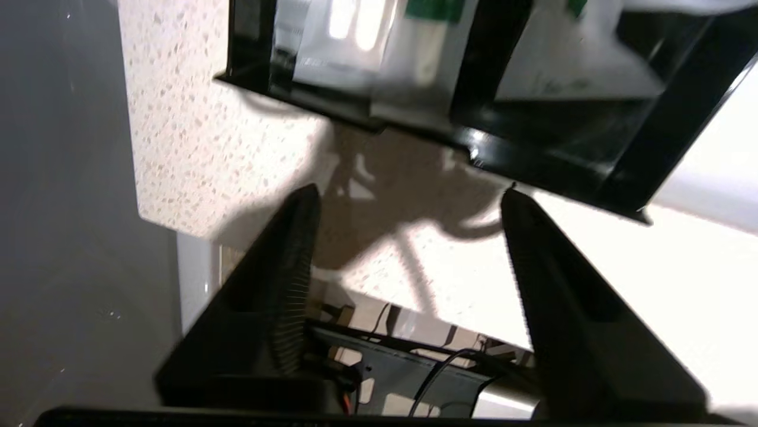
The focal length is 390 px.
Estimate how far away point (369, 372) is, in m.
0.39
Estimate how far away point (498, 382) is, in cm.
36.7
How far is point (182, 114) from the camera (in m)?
0.26
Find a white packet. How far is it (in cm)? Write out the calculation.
Pixel: (346, 30)
Edges: (303, 31), (383, 49)
Span in the image = sqrt((383 - 303)^2 + (49 - 31)^2) = 82 px
Real span ≈ 3.9 cm
Depth = focal length * real span / span in the image = 390 * 3.9 / 82 = 18.5 cm
